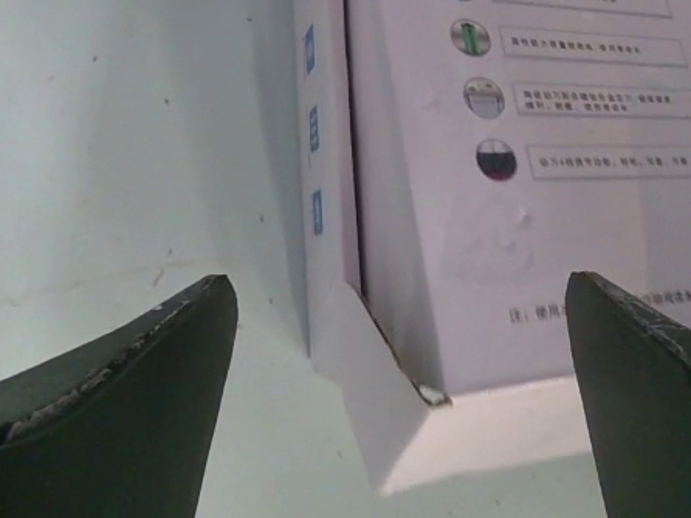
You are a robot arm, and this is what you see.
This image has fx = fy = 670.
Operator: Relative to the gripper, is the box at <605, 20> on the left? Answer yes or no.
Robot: No
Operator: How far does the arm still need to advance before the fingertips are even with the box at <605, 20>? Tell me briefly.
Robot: About 10.9 centimeters.
